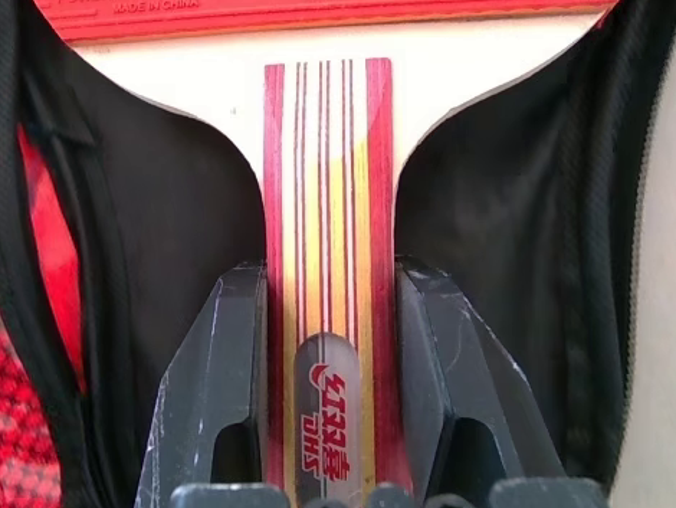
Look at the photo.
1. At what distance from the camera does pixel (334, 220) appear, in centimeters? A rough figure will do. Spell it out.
ten centimetres
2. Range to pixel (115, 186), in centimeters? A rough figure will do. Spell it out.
thirteen centimetres
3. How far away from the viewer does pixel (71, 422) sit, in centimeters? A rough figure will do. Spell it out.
twelve centimetres
